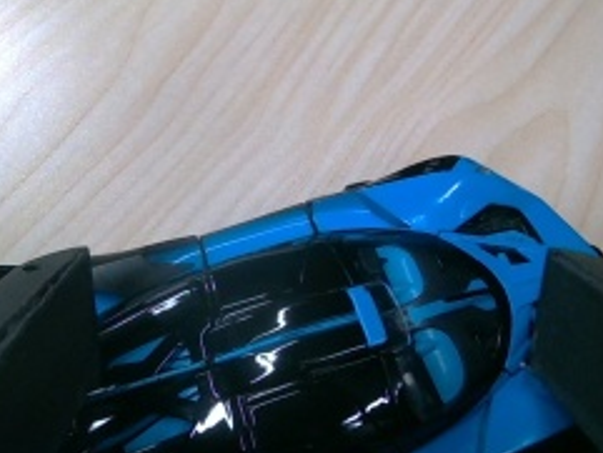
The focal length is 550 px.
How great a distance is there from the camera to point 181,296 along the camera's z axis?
10.3 cm

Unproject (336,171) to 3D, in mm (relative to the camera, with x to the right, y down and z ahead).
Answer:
(9, -15, 155)

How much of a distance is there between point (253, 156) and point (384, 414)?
8.4cm

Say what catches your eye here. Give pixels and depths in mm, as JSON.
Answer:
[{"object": "blue toy car", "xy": [321, 356], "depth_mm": 100}, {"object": "wooden table", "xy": [233, 68], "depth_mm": 171}]

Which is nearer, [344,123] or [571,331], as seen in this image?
[571,331]

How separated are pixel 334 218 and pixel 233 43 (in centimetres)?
8.7

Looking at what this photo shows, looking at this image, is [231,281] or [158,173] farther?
[158,173]

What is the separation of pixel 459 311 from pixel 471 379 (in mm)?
13

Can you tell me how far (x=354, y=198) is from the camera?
12.2 cm

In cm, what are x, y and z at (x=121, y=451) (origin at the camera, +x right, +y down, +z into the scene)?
(-2.7, 3.4, 7.9)

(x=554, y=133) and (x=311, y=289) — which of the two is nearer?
(x=311, y=289)

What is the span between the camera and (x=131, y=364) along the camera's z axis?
0.09 metres

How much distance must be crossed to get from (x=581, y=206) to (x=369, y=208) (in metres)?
0.07

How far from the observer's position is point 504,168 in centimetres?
15.9

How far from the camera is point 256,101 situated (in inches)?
6.52

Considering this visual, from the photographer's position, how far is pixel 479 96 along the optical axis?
0.17 m

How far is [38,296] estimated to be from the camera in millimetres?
72

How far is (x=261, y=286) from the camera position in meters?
0.11
